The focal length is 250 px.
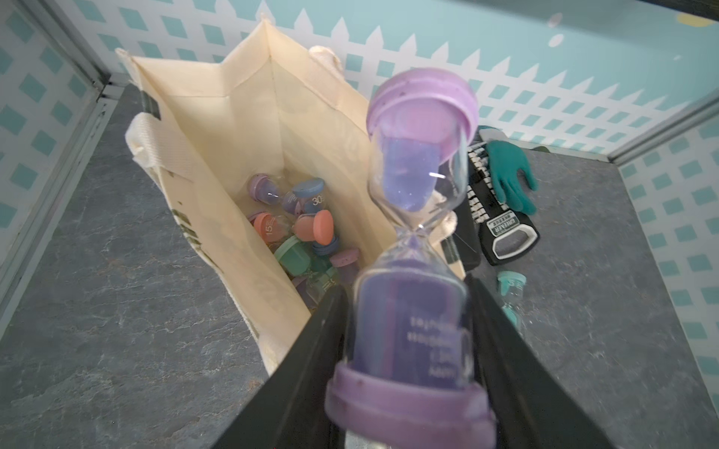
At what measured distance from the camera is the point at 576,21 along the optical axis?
38.5cm

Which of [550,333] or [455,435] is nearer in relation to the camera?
[455,435]

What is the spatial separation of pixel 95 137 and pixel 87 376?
1.136 ft

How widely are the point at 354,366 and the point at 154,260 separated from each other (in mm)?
406

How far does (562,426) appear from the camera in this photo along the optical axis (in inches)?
1.94

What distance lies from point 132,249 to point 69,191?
12.5cm

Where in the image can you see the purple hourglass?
(416, 217)

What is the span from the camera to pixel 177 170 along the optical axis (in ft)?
0.495

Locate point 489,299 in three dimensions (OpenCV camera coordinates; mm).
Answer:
(41, 24, 79)

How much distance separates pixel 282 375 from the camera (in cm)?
6.2

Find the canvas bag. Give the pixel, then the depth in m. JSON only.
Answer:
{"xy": [217, 127], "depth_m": 0.242}

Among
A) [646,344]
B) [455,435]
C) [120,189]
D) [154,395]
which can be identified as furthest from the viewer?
[646,344]

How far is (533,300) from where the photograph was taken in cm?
45.9

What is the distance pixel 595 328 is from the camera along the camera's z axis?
1.541ft

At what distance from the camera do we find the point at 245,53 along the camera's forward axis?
212 millimetres

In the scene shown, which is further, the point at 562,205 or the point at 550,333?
the point at 562,205

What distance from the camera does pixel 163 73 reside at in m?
0.180

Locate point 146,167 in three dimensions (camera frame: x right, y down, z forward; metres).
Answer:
(-0.115, -0.025, 0.136)

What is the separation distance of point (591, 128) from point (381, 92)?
2.346ft
